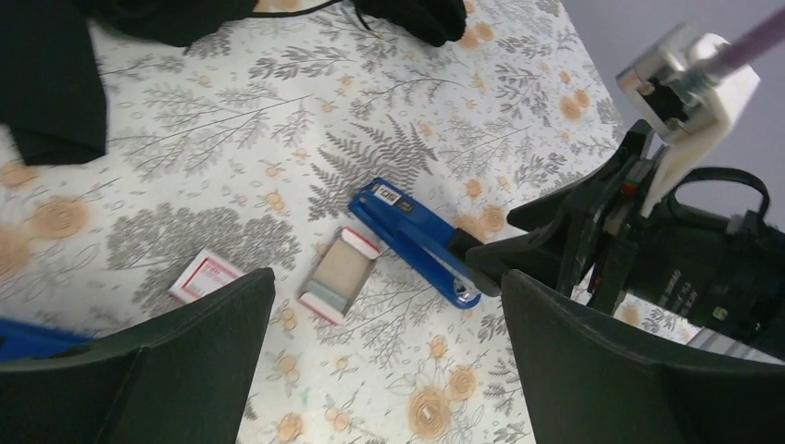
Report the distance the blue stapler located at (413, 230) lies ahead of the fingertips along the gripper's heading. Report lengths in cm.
12.9 cm.
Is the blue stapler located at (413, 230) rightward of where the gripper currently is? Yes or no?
Yes.
